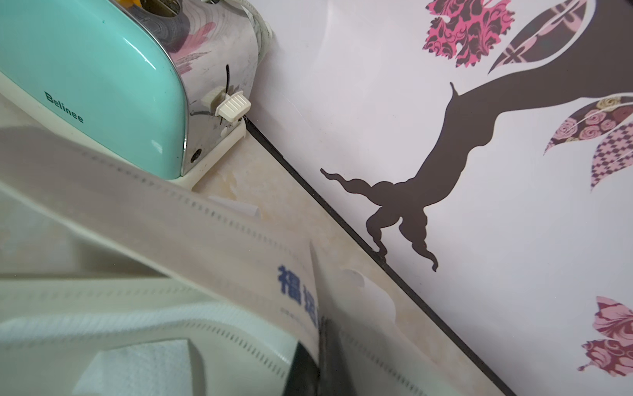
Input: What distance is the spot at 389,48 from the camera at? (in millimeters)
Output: 323 mm, roughly.
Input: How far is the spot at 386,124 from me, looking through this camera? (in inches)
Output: It's roughly 14.7 in from the lens.
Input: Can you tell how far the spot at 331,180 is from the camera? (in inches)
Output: Estimated at 18.7 in.
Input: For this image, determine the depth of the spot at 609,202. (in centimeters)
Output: 28.4 cm.
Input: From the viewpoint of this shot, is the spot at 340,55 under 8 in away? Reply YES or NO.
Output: NO
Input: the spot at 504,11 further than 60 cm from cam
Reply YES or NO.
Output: NO
